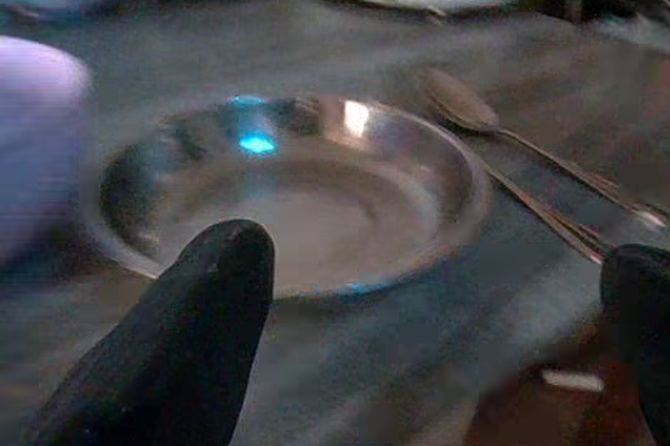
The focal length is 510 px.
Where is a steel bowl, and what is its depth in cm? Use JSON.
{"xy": [366, 193], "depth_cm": 24.3}
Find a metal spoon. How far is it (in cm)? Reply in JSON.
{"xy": [458, 104], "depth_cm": 35.0}
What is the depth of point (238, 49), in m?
0.425
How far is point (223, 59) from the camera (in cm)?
40.0
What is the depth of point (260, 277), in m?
0.096
